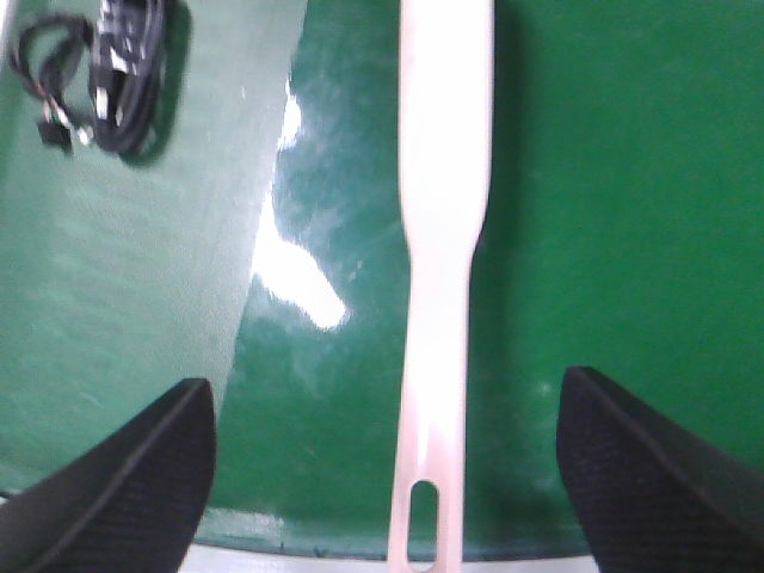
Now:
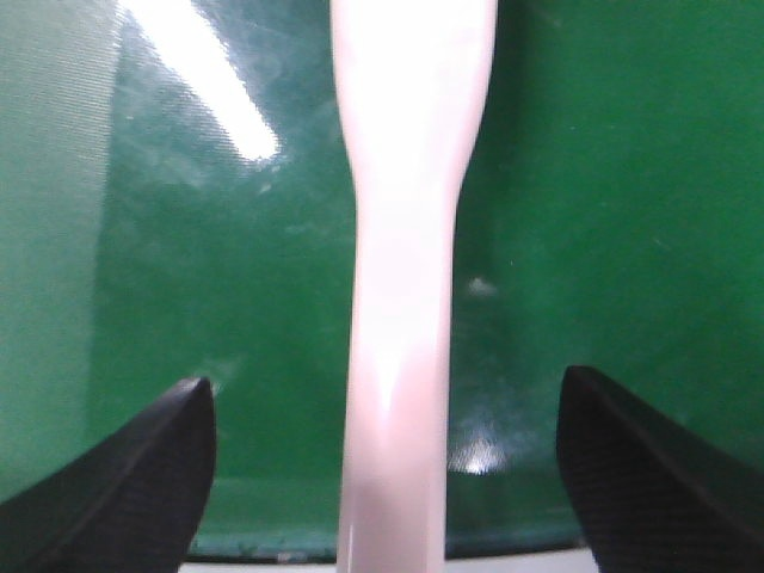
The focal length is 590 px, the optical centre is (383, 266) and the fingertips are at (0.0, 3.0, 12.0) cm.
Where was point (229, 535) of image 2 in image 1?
[308, 539]
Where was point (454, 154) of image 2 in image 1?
[469, 232]
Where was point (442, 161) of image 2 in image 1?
[460, 237]
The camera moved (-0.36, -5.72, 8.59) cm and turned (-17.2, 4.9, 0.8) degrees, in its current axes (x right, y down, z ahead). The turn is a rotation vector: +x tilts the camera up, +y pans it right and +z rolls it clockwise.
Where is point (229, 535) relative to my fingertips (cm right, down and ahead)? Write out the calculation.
In image 1: (308, 539)
Lens distortion: small
Corrected for the turn = (308, 539) rotated by (17.2, -4.9, -0.8) degrees = (267, 348)
Parallax in y = 348 − 535 = -187 px
Pixels from centre = 348 − 266 = 82 px
Depth = (focal length × move down − pixels from centre × move ahead) / parallax = (590 × (-5.72) − 82 × 8.59) / (-187) = (-3374.8 − 704.38) / (-187) = -4079.18 / (-187) = 21.8 cm
Right of the camera = (x − centre x) × depth / focal length = (229 − 383) × 21.8 / 590 = -5.7 cm
Down from the camera = (y − centre y) × depth / focal length = (535 − 266) × 21.8 / 590 = 9.9 cm
From the fingertips = (right, down, depth) − fingertips = (-5.7, 9.9, 21.8) − (0.0, 3.0, 12.0) = (-5.7, 6.9, 9.8) cm
If I closed now, would that point be between the fingertips? no
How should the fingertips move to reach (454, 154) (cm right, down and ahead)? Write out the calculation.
In image 1: (469, 232)
Lens distortion: small
Corrected for the turn = (469, 232) rotated by (17.2, -4.9, -0.8) degrees = (420, 46)
Parallax in y = 46 − 154 = -108 px
Pixels from centre = 46 − 266 = -220 px
Depth = (focal length × move down − pixels from centre × move ahead) / parallax = (590 × (-5.72) − (-220) × 8.59) / (-108) = (-3374.8 − (-1889.8)) / (-108) = -1485 / (-108) = 13.8 cm
Right of the camera = (x − centre x) × depth / focal length = (454 − 383) × 13.8 / 590 = 1.7 cm
Down from the camera = (y − centre y) × depth / focal length = (154 − 266) × 13.8 / 590 = -2.6 cm
From the fingertips = (right, down, depth) − fingertips = (1.7, -2.6, 13.8) − (0.0, 3.0, 12.0) = (1.7, -5.6, 1.8) cm
If I closed now, would that point be between the fingertips? no
